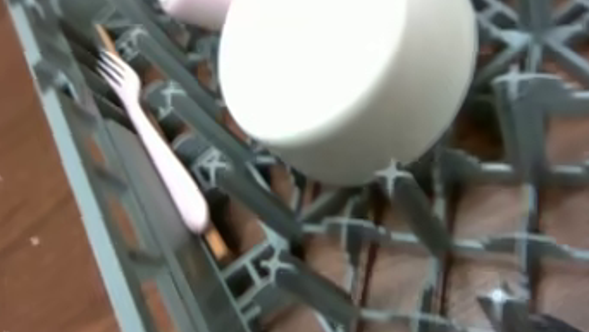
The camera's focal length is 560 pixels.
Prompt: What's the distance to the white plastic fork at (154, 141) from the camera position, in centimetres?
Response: About 32.6 centimetres from the camera.

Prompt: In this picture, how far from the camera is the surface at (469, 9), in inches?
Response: 9.3 inches from the camera.

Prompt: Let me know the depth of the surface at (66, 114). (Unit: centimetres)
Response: The surface at (66, 114) sits about 27.7 centimetres away.

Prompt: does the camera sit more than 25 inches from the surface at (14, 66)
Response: No

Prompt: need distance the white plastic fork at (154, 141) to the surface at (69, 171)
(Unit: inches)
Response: roughly 3.1 inches

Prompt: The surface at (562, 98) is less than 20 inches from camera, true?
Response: Yes

